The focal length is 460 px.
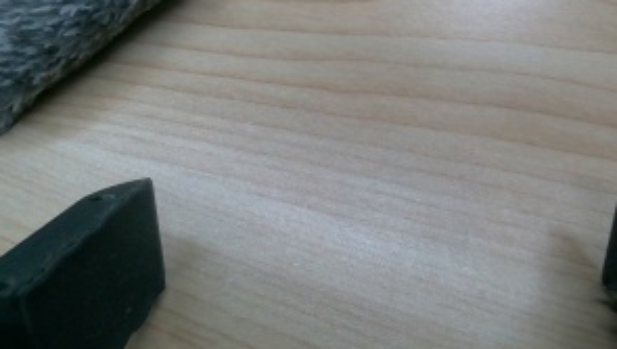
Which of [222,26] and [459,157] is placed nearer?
[459,157]

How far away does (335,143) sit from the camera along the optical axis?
0.113 m

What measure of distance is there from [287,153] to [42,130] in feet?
0.206

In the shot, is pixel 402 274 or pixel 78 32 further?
pixel 78 32

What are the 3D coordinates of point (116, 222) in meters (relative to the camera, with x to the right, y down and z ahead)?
(-0.029, 0.007, 0.072)

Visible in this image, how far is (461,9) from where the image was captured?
0.130 metres

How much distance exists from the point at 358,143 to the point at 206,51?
0.167ft

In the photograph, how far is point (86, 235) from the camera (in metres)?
0.066

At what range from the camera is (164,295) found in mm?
99

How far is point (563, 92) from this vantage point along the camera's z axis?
0.115 metres

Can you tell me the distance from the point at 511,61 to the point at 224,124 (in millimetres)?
79

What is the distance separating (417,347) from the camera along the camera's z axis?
3.61 inches

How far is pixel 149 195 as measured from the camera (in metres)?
0.082

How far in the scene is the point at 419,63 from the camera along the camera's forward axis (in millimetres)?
122

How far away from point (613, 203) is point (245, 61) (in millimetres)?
100

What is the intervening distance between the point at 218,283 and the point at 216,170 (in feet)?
0.089

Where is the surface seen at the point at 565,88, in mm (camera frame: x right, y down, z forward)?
(69, -23, 116)

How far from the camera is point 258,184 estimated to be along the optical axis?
10.9 cm

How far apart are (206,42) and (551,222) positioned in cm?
10.1

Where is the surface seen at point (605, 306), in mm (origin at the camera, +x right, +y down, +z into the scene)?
(63, 28, 92)

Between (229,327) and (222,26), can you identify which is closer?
(229,327)
